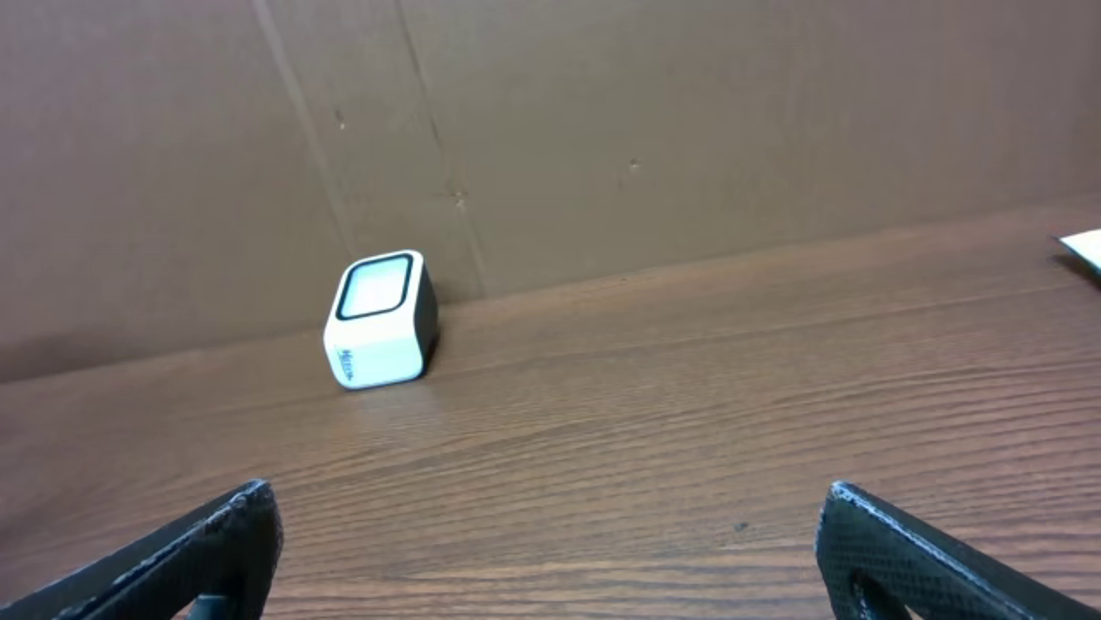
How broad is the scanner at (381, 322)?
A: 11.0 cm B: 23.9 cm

A

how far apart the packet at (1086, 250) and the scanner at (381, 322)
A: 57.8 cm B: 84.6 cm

A

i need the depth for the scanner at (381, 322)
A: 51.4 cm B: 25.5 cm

A

